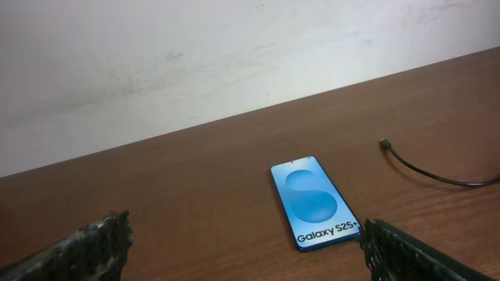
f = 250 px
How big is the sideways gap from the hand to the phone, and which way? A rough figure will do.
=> The lateral move that lines the hand up with the phone is 9 centimeters right.
